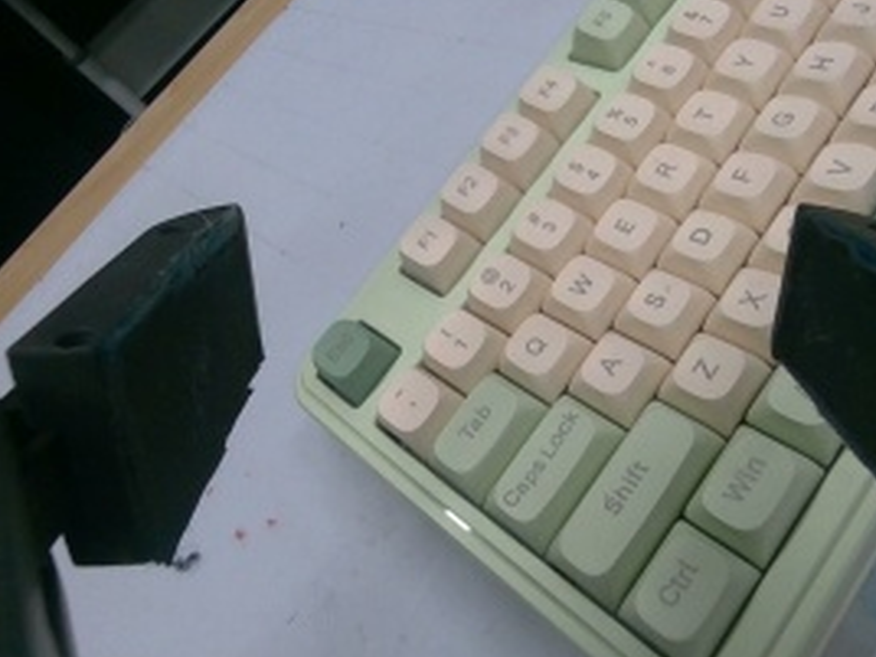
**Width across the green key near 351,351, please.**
0.7 inches.

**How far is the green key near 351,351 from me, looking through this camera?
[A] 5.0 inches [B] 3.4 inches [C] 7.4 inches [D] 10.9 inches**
C

